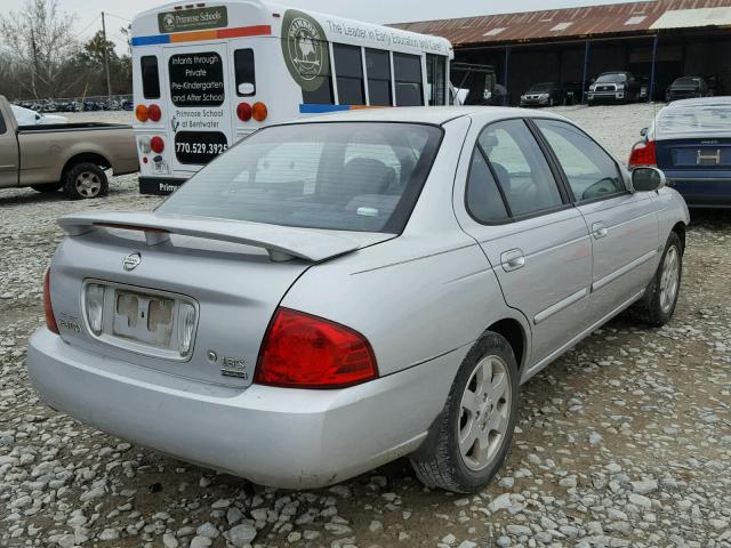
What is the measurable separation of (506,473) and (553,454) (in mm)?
298

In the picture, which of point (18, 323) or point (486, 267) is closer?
point (486, 267)

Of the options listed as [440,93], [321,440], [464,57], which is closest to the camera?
[321,440]

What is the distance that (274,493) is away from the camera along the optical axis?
2.88 meters

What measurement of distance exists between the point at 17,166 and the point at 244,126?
4.81 m

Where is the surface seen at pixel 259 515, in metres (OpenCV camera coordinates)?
(-0.41, 0.94, 2.74)

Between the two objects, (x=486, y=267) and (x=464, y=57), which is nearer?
(x=486, y=267)

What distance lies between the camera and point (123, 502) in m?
2.86

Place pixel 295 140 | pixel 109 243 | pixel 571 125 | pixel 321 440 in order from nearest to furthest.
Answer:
1. pixel 321 440
2. pixel 109 243
3. pixel 295 140
4. pixel 571 125

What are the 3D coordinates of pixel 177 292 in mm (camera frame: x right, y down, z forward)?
(-621, 62, 2330)

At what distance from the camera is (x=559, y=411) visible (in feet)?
11.9

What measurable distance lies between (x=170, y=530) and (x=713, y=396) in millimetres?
2870

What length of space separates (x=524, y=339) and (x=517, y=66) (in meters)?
40.3

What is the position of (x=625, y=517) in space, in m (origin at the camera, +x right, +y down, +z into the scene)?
(1.00, 0.94, 2.71)

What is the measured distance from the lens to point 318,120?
11.6ft

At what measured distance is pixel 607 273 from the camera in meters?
3.79

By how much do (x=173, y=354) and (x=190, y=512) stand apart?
0.79 m

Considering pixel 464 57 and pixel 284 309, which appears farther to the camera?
pixel 464 57

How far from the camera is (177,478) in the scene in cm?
303

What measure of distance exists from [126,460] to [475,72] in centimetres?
1387

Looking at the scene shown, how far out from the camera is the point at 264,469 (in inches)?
85.4

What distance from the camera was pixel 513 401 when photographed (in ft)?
9.81

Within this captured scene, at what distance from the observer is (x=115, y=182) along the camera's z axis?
48.2 ft
